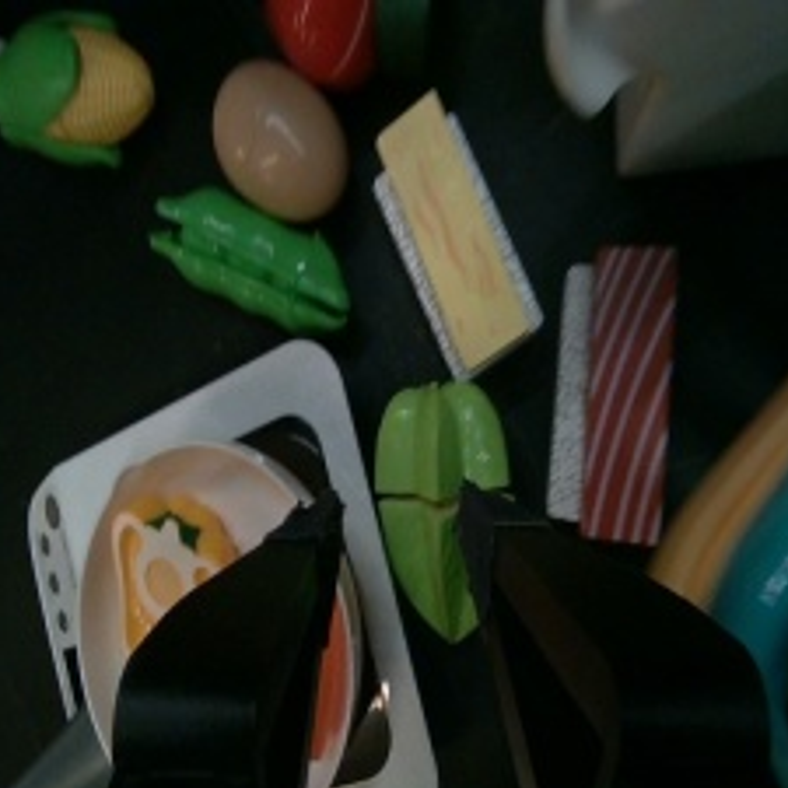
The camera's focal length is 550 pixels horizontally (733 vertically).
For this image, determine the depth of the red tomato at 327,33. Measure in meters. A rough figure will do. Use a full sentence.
The camera sees the red tomato at 327,33 at a depth of 0.21 meters.
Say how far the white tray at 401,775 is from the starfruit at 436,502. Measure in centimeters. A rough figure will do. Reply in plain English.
Straight-line distance, the white tray at 401,775 to the starfruit at 436,502: 8 centimeters.
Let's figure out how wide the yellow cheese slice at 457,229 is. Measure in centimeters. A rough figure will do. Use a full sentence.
The real width of the yellow cheese slice at 457,229 is roughly 4 centimeters.
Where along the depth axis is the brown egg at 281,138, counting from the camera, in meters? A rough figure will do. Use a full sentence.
In this image, the depth of the brown egg at 281,138 is roughly 0.22 meters.
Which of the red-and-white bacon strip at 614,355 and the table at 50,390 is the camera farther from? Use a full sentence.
Ranking the red-and-white bacon strip at 614,355 and the table at 50,390 by depth, the farther comes out as the table.
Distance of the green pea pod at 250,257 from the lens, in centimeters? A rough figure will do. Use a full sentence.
From where the picture was taken, the green pea pod at 250,257 is about 23 centimeters away.
